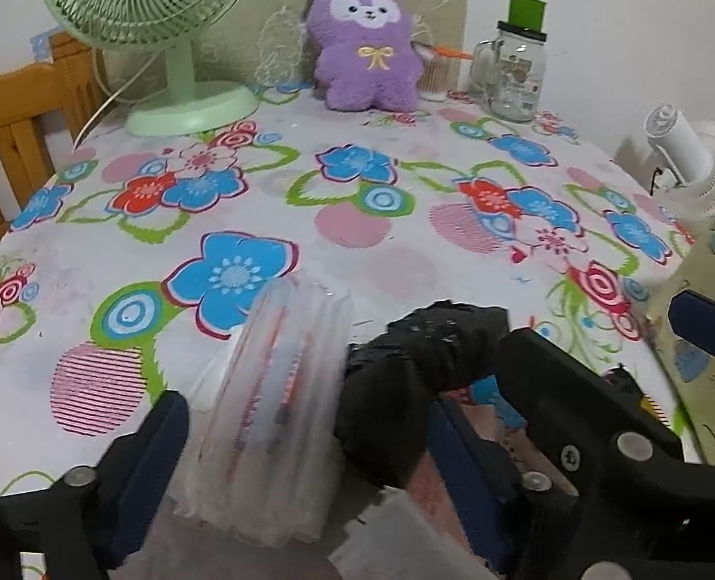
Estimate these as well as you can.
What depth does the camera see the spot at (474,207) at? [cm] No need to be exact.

31 cm

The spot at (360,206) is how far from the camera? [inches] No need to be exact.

12 in

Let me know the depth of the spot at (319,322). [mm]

152 mm

